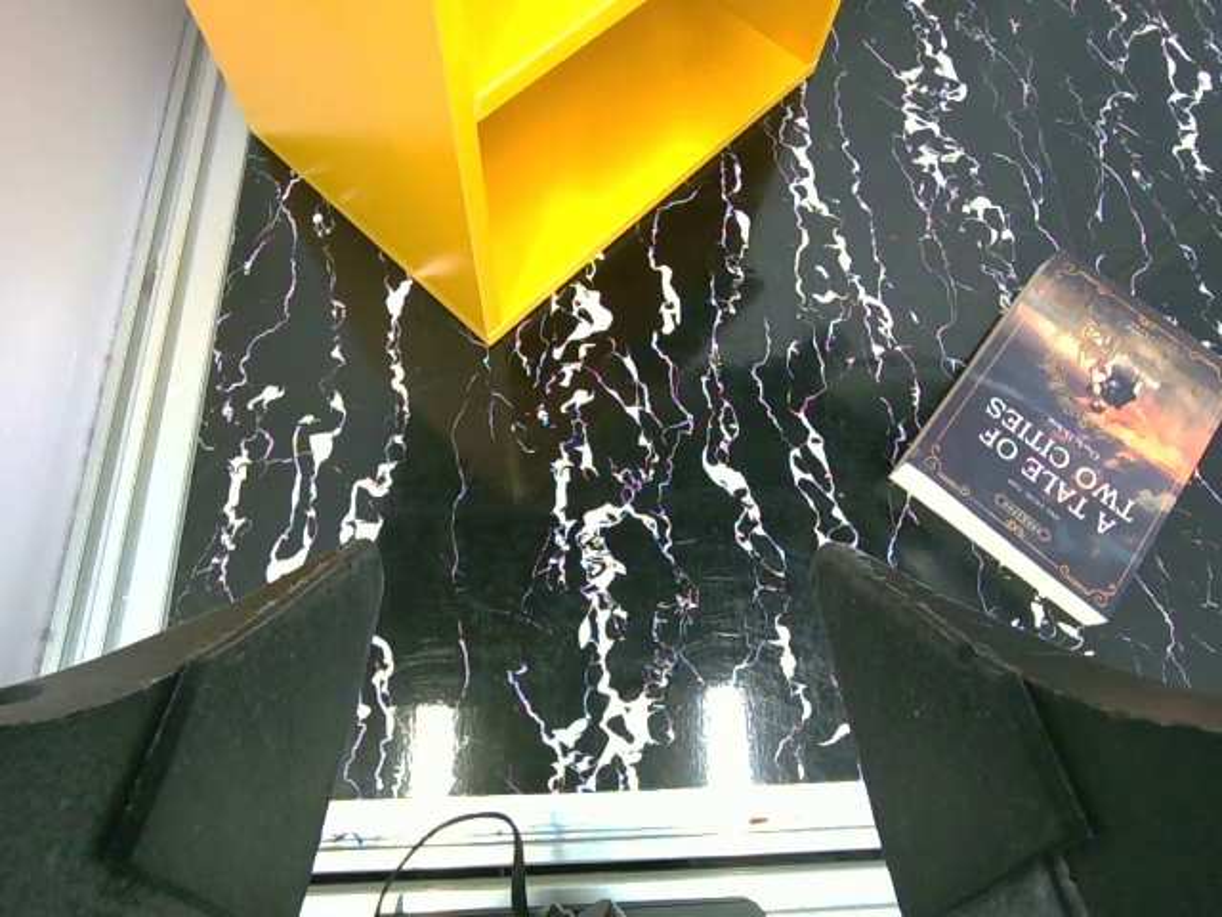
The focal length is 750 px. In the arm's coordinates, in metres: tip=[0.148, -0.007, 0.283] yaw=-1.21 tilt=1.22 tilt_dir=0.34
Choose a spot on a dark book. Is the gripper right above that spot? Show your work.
Dark book: pixel (1058, 453)
Going straight down, the gripper lands at: (577, 677)
Offset right in the picture ≈ 0.292 m
Offset up in the picture ≈ 0.133 m
Picture right, in the arm's axes = (cos(yaw), sin(yaw)) = (cos(-1.21), sin(-1.21)) = (0.353, -0.936)
Picture up, in the arm's axes = (-sin(yaw), cos(yaw)) = (0.936, 0.353)
Move = offset right × picture right + offset up × picture up = 0.292 × (0.353, -0.936) + 0.133 × (0.936, 0.353) = (0.228, -0.226) m
New position = tip + move = (0.148, -0.007) + (0.228, -0.226) = (0.376, -0.233) m
Length of the move = √(0.228² + (-0.226)²) = 0.321 m
Lined up (within 0.02 m)? 0.321 ≥ 0.02, so no
